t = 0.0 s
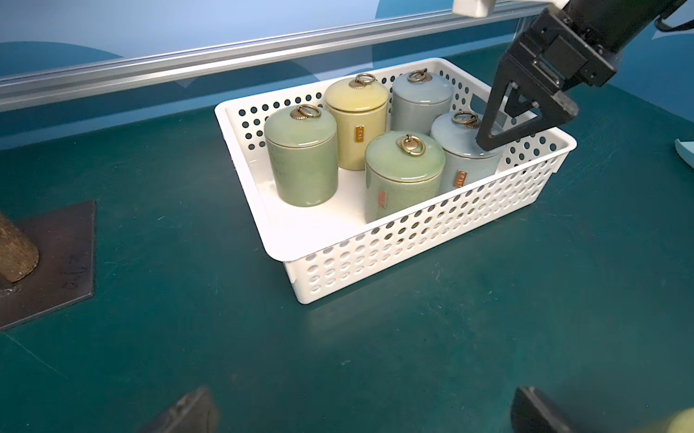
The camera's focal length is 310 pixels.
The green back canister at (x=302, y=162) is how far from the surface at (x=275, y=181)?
approx. 7.6 cm
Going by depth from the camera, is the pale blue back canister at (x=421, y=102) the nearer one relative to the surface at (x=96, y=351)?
no
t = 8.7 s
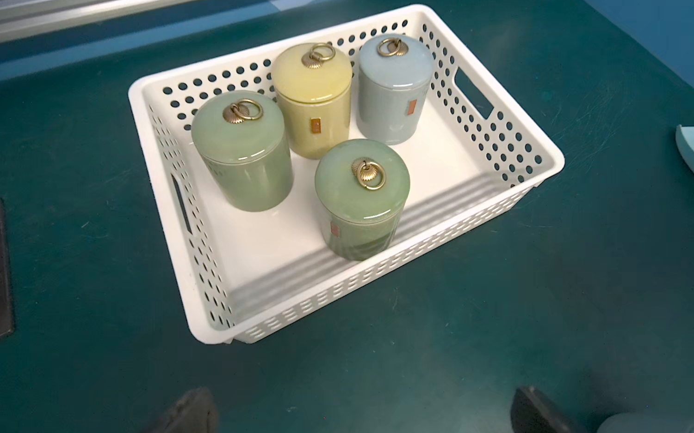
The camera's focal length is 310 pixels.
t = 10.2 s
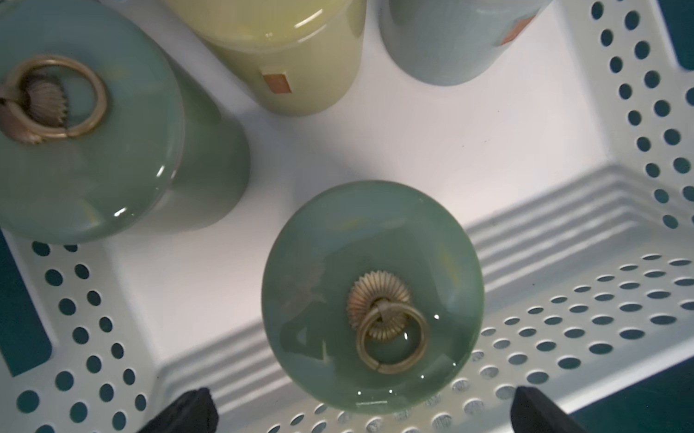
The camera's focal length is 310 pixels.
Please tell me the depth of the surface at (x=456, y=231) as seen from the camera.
approx. 10.5 cm
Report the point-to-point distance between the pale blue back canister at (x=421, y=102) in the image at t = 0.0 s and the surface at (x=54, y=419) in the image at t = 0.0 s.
approx. 42.5 cm
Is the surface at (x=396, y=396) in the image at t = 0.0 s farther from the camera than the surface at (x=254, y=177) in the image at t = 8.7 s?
no
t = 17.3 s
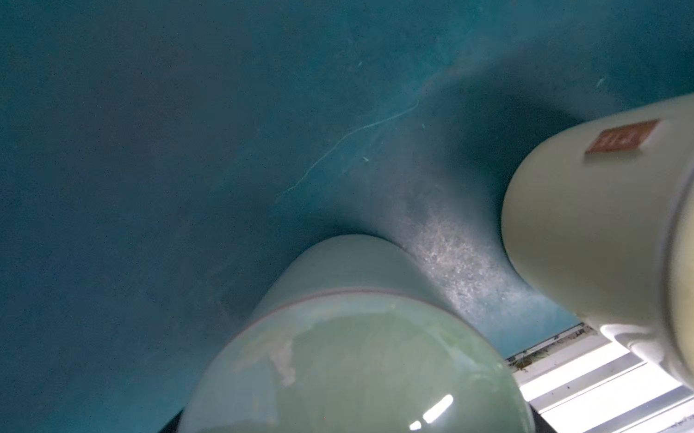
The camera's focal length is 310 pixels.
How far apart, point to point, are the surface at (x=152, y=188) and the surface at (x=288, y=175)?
approx. 6.0 cm
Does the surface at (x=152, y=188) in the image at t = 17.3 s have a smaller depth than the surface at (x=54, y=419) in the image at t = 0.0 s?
yes
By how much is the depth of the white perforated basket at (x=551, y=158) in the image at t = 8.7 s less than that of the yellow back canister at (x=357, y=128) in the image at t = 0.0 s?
9.8 cm
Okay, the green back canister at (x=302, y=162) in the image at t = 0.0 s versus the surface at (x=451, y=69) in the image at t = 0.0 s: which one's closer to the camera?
the green back canister at (x=302, y=162) in the image at t = 0.0 s
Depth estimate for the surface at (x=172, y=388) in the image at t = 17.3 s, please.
approx. 15.8 cm
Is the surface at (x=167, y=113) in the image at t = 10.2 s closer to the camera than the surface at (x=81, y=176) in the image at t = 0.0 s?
yes
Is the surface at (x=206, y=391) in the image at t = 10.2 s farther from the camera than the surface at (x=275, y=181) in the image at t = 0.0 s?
no
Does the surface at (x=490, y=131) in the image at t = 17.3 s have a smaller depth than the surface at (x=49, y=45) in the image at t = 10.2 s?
no
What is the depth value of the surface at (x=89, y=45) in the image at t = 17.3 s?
approx. 13.7 cm
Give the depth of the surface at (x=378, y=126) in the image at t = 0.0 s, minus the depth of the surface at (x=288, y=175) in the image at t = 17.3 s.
23.9 cm
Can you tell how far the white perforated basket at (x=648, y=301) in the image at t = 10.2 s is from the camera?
approx. 13.9 cm
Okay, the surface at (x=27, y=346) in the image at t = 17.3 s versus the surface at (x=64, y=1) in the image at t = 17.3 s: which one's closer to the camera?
the surface at (x=64, y=1) in the image at t = 17.3 s
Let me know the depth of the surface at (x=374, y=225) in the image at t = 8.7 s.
approx. 24.7 cm
